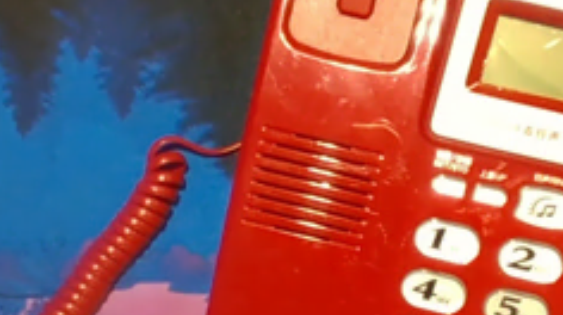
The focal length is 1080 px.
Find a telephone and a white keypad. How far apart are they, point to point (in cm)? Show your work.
Telephone: pixel (506, 53), depth ≈ 36.9 cm
White keypad: pixel (432, 289), depth ≈ 38.5 cm
Offset in the image plane ≈ 8.3 cm
Depth offset = 38.5 - 36.9 = 1.6 cm
Distance = sqrt(offset in the image plane^2 + depth offset^2) = sqrt(8.3^2 + 1.6^2) = 8.5 cm
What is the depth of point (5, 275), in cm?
42.7
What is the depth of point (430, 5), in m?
0.371
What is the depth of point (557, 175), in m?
0.375
